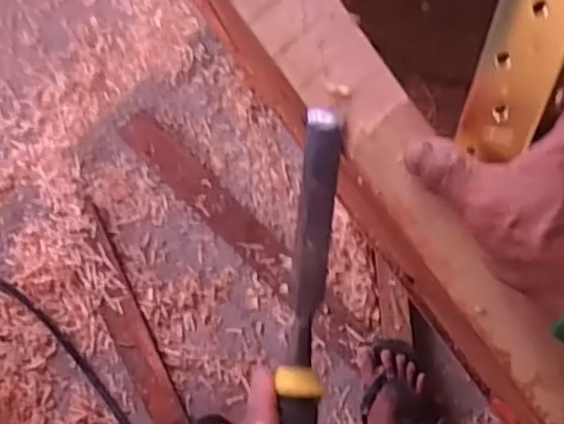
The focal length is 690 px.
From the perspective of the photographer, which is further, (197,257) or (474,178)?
(197,257)

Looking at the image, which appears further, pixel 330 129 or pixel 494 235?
pixel 330 129

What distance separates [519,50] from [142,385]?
0.907 metres

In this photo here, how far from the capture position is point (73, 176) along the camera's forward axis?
115.9 centimetres

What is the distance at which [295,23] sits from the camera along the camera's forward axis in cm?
37.0

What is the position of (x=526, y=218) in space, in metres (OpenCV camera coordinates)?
(0.110, 0.004, 0.308)

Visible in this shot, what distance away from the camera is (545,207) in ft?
1.000

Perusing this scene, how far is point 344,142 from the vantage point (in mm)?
364

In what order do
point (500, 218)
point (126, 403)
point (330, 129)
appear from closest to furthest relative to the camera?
1. point (500, 218)
2. point (330, 129)
3. point (126, 403)

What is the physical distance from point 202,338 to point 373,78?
858mm

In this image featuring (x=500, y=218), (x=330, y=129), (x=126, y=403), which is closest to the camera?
(x=500, y=218)

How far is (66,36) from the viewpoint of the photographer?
4.063 ft

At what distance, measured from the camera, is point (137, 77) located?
1.235m

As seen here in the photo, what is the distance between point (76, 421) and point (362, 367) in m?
0.486

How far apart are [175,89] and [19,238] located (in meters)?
0.350

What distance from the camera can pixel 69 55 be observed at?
1.237m

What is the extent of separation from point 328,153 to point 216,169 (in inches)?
32.32

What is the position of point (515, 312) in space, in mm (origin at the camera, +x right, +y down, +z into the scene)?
(123, 53, 352)

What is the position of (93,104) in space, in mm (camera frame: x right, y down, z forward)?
(-313, -170, 1227)

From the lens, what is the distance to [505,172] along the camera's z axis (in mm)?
324

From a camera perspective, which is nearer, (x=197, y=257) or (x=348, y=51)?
(x=348, y=51)

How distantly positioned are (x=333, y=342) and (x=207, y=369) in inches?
8.62

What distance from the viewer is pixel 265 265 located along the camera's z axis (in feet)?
3.818
